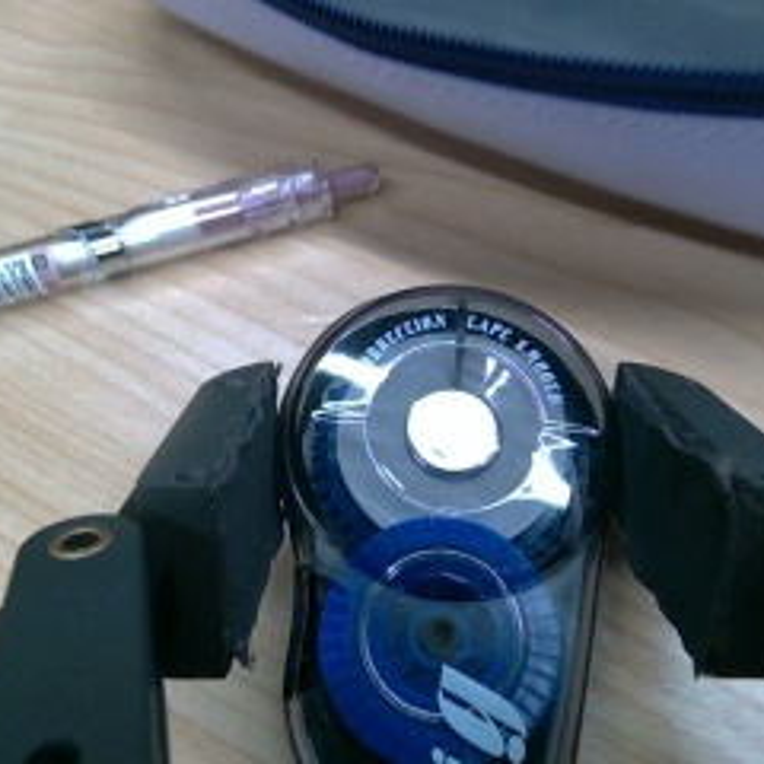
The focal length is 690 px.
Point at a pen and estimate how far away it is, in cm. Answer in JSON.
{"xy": [33, 265], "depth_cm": 13.7}
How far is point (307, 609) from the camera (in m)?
0.08
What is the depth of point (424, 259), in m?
0.14
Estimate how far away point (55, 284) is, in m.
0.14
